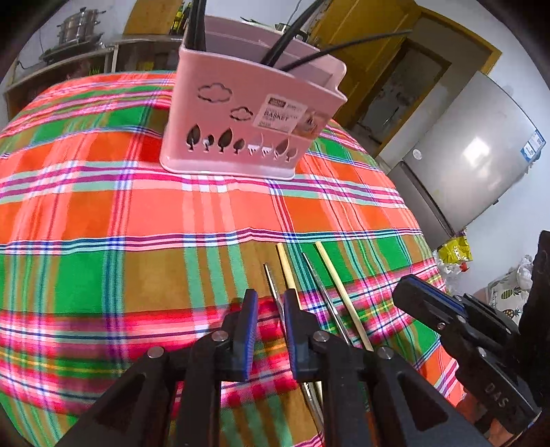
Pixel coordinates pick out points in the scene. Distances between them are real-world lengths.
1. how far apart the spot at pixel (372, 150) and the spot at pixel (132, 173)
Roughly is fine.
About 3.45 m.
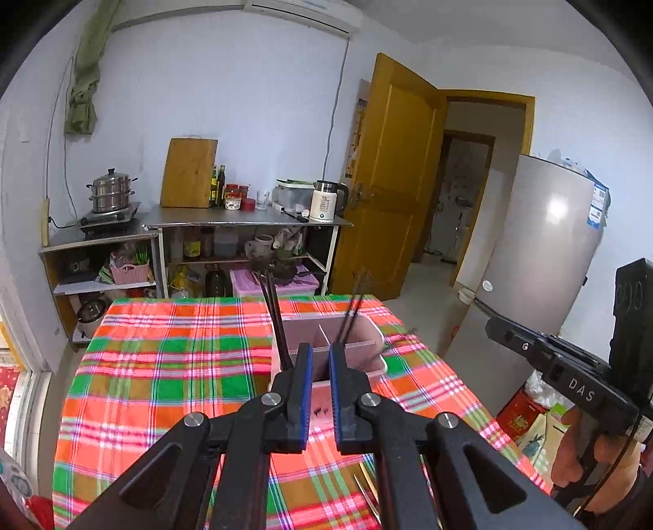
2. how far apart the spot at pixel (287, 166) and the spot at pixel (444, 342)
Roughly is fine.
About 1.78 m.
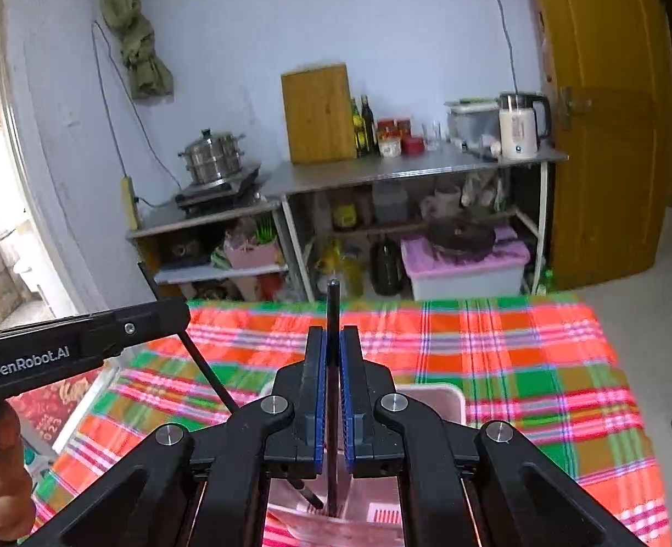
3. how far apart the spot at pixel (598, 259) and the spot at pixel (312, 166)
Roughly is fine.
About 1.48 m.
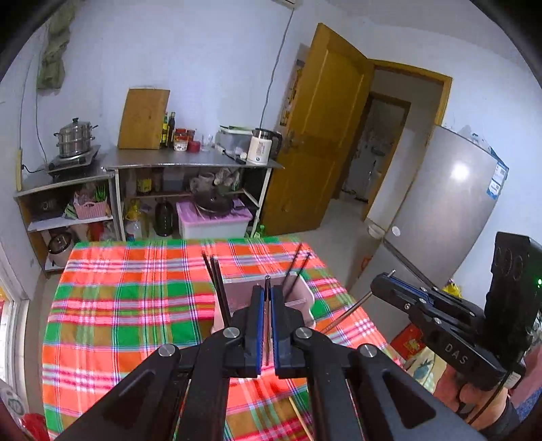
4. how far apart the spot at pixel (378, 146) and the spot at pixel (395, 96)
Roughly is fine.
About 1.28 m.
